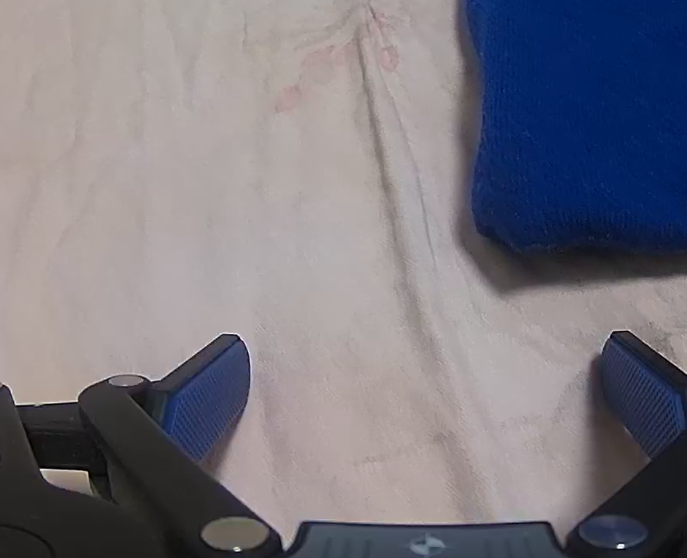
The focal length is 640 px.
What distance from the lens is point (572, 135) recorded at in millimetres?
155

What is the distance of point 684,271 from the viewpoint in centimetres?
15.6

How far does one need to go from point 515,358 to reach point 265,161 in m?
0.10

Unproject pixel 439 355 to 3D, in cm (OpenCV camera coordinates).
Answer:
(2.3, 1.9, 15.6)

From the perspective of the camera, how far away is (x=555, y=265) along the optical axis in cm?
16.5

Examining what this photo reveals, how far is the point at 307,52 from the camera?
24.1 cm

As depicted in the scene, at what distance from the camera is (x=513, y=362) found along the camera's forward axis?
0.15 m

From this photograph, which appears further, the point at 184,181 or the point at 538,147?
the point at 184,181

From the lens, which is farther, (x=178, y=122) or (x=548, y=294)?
(x=178, y=122)

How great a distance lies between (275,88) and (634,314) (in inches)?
5.88

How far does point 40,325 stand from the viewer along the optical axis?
0.18m

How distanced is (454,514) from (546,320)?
0.178ft

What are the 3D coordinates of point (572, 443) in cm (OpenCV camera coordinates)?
(5.1, 3.8, 13.7)

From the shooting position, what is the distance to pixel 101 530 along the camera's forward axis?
6.5 cm

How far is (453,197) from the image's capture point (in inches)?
7.27

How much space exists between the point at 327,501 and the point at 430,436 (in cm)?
2.8

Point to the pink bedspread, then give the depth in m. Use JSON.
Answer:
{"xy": [89, 100], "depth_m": 0.248}

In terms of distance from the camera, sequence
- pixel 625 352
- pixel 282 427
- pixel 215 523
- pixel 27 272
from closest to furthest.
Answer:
pixel 215 523
pixel 625 352
pixel 282 427
pixel 27 272
